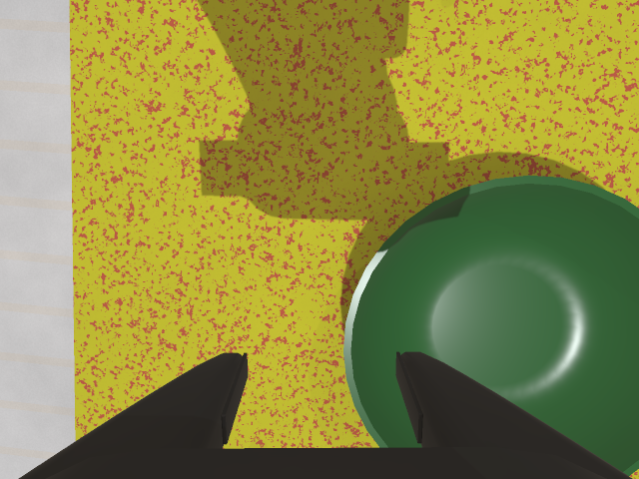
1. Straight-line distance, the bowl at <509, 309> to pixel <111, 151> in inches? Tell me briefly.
Somewhere around 7.8 inches.
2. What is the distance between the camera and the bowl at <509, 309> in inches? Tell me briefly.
Roughly 7.9 inches.
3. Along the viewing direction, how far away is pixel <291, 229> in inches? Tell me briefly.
Roughly 8.2 inches from the viewpoint.
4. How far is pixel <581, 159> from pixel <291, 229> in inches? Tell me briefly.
Straight line: 5.2 inches.
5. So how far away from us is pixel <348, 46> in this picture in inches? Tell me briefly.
7.6 inches from the camera.
